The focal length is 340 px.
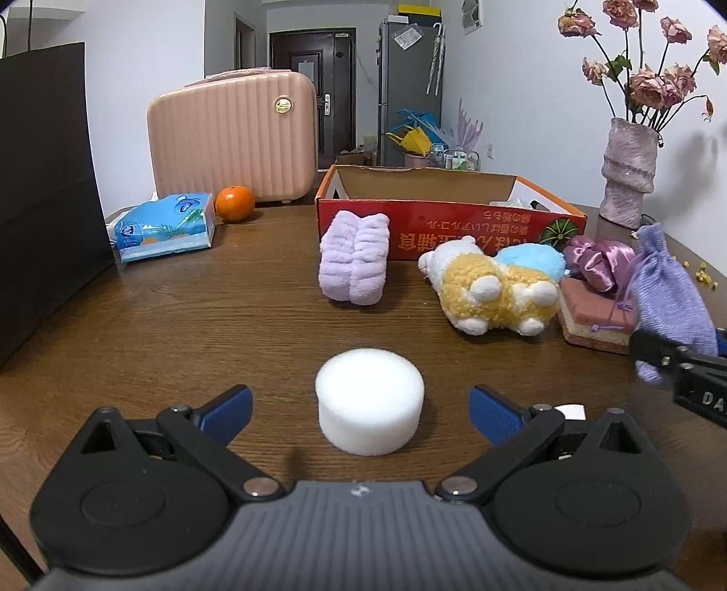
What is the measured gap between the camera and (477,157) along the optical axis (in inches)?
76.65

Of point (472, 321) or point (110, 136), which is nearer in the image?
point (472, 321)

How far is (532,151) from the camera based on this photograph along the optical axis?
52.14 inches

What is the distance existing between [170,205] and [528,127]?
5.119ft

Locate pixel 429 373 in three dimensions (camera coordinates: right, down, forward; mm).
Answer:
(47, 48, 231)

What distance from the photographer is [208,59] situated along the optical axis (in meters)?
2.022

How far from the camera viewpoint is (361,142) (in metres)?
4.409

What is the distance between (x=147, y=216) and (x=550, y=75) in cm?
153.1

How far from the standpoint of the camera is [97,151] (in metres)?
2.164

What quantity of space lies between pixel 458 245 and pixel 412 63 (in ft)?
9.821

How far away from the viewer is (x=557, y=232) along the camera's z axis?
354 mm

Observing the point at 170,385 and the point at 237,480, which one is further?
the point at 170,385

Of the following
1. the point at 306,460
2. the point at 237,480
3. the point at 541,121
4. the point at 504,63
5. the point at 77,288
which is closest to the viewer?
the point at 237,480

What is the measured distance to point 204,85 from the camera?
435 millimetres

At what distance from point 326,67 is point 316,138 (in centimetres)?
437.7

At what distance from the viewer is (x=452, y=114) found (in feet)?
7.815

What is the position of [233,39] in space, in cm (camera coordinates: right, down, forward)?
(-125.6, -258.7, 239.1)

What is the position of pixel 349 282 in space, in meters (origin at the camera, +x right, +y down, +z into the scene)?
(-0.010, -0.018, 0.279)

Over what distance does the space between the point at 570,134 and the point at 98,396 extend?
1483 mm

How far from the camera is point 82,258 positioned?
0.324m

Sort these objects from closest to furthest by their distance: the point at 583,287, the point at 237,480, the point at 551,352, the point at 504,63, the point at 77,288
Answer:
the point at 237,480 < the point at 551,352 < the point at 583,287 < the point at 77,288 < the point at 504,63

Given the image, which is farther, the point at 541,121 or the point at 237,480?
the point at 541,121
